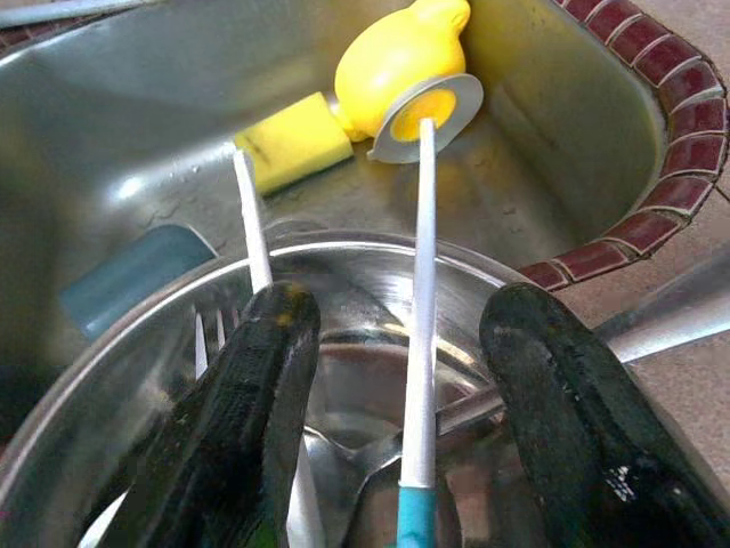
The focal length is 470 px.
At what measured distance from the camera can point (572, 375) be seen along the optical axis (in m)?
0.07

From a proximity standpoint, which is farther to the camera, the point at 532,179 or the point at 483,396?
the point at 532,179

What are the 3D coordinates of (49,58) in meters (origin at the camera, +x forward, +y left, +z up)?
(0.345, 0.237, 0.161)

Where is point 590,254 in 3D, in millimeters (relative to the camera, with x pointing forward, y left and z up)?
(147, -73, 6)

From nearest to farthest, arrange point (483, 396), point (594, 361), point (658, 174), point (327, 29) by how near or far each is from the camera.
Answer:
point (594, 361) < point (483, 396) < point (658, 174) < point (327, 29)

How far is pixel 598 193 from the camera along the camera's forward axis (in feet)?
0.83

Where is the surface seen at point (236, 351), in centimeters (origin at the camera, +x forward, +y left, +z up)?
(7.3, 2.0, -1.3)

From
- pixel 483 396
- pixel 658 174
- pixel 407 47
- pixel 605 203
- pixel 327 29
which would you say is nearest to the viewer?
pixel 483 396

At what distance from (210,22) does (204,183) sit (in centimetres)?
13.9

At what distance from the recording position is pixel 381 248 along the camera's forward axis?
13.7cm

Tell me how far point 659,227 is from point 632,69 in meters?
0.09

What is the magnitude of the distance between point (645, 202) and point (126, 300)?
29.0cm

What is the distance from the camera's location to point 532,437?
8.1cm

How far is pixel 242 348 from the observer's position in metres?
0.07

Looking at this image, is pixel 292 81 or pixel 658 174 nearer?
pixel 658 174

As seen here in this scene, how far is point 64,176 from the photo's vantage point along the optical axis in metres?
0.39

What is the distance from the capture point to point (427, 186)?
13.9 centimetres

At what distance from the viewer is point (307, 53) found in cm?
38.8

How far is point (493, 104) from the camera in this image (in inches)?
14.05

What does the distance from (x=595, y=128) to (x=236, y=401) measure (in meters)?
0.23

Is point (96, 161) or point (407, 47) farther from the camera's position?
point (96, 161)

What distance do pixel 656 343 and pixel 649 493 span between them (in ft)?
0.10

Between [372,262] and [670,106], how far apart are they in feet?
0.47
